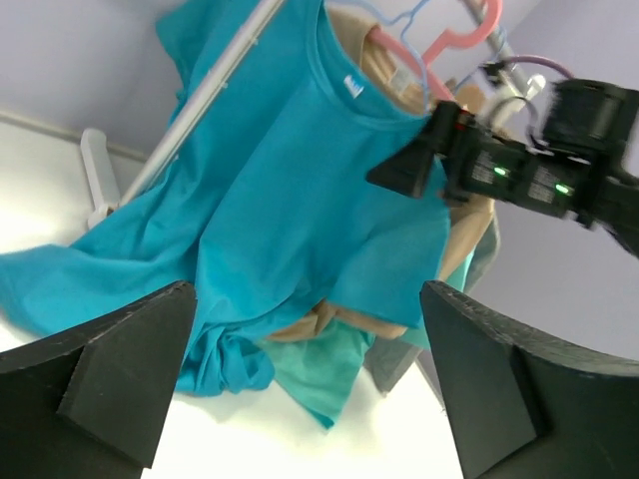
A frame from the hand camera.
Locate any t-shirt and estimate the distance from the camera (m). x=280, y=181, 0.500 meters
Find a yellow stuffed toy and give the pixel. Yellow stuffed toy not visible.
